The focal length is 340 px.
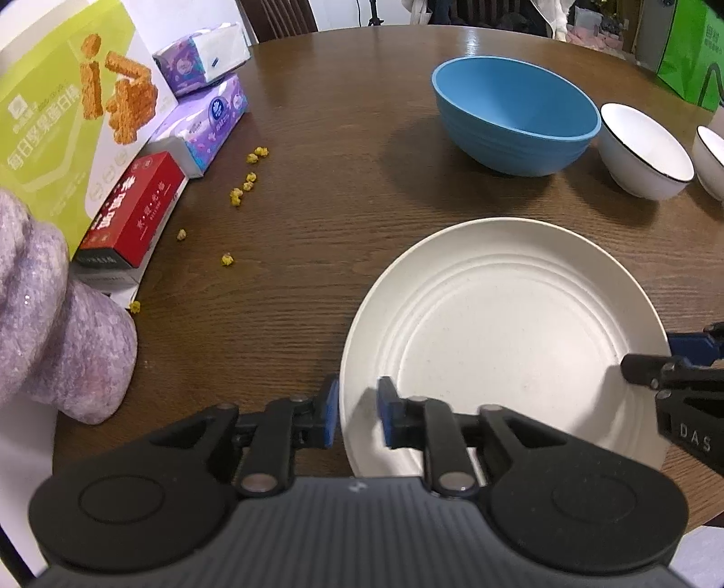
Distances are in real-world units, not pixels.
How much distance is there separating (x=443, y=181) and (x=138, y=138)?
0.998ft

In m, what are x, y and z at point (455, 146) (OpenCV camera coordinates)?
(0.093, -0.151, 0.298)

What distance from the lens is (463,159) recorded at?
0.287 meters

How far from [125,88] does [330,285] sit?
0.929ft

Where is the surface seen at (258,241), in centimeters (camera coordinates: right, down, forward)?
(-8.5, -4.9, 26.9)

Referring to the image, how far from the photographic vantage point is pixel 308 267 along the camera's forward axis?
0.251 meters

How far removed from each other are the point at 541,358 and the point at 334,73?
451mm

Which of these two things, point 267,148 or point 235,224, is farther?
point 267,148

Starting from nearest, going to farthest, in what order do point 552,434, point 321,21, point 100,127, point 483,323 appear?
point 552,434 < point 483,323 < point 100,127 < point 321,21

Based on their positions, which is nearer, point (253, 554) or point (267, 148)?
point (253, 554)

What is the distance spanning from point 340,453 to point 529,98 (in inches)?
14.28

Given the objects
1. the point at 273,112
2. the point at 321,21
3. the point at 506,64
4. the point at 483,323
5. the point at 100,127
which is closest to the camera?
the point at 483,323

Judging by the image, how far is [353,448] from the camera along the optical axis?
0.465 feet

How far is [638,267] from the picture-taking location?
0.707 ft

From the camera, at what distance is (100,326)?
0.195 metres

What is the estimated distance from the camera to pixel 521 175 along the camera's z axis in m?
0.247

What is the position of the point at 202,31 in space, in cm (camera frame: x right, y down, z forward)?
(-16.7, -28.6, 24.4)

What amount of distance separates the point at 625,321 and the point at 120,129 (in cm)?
44.0

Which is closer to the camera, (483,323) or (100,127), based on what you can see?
(483,323)

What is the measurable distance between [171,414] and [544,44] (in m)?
0.801

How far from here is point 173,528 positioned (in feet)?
0.137

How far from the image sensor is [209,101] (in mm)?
296

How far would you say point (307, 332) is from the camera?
8.94 inches
